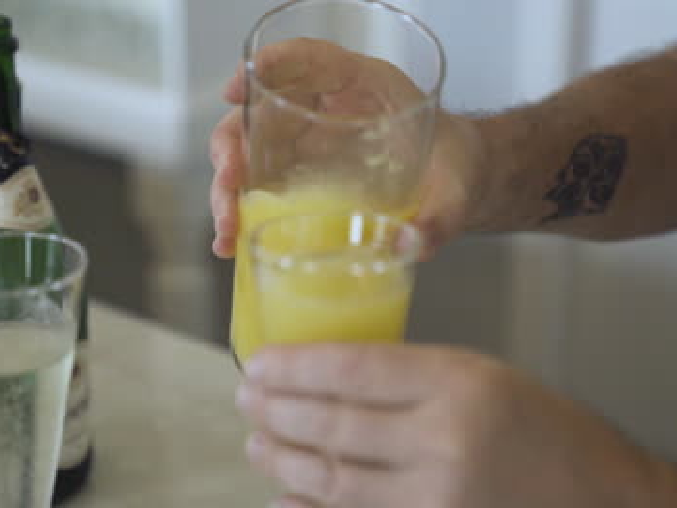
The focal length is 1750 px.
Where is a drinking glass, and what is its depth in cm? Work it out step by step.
Position in the image: (333, 278)
Endpoints: (254, 285), (414, 270)
Span in the image = sqrt((414 - 254)**2 + (285 - 270)**2) = 161 px
Physical span ~ 6.0 cm
Depth = focal length * physical span / span in the image = 1750 * 6.0 / 161 = 65.2 cm
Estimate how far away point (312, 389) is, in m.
0.630
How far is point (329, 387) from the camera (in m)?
0.627
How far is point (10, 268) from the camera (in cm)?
72.6
